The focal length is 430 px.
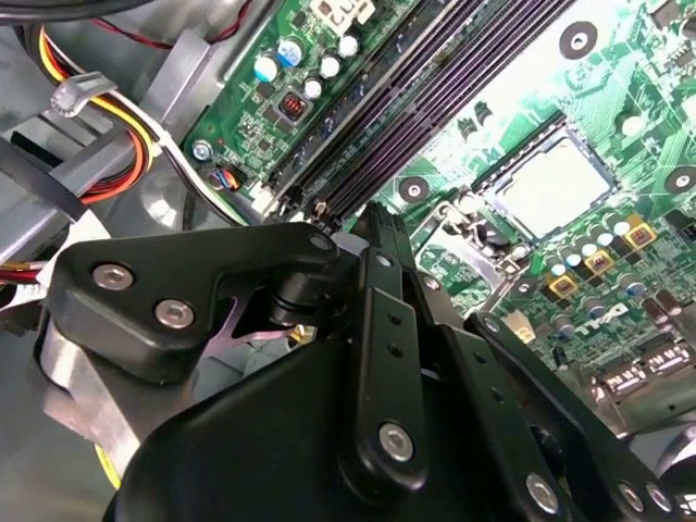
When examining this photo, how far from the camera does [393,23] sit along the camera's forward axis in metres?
0.140

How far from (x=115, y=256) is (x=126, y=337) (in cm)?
1.8

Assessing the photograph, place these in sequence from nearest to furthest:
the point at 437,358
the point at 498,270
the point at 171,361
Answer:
the point at 171,361
the point at 437,358
the point at 498,270

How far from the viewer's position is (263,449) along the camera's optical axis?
0.198 ft

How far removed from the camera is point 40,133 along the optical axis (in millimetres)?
171

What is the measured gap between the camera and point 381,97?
0.491ft

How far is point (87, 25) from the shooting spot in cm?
15.4

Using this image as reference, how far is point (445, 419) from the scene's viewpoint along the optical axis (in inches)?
3.23

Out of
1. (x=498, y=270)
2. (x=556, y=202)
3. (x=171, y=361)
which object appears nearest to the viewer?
(x=171, y=361)

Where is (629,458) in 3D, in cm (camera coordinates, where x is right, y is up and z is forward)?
(5.9, -4.2, 8.8)

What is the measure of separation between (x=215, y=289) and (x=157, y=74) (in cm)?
12.2

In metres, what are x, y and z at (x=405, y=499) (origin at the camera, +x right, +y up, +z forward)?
(0.008, -0.034, 0.061)

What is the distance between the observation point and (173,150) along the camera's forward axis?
0.157 metres

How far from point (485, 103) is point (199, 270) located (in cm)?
12.2

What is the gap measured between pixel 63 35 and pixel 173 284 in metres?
0.138

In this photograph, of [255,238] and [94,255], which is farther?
[255,238]

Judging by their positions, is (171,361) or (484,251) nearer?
(171,361)

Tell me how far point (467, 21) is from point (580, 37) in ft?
0.129

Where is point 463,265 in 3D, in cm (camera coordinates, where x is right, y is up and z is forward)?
(5.4, -0.3, 19.9)

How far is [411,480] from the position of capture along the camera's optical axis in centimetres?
5.9

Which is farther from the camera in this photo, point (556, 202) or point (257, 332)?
point (556, 202)

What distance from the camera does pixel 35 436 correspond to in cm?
17.2

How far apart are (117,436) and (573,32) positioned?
0.169 meters
